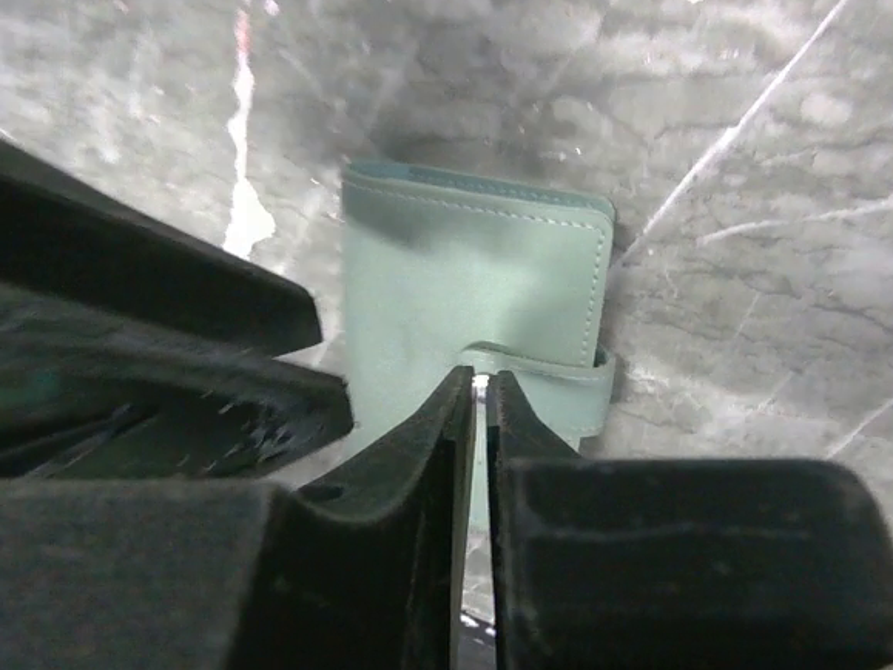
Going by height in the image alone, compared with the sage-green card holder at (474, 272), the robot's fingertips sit lower.
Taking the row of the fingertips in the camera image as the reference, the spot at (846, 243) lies above it.
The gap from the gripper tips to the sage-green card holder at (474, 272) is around 0.027 m.
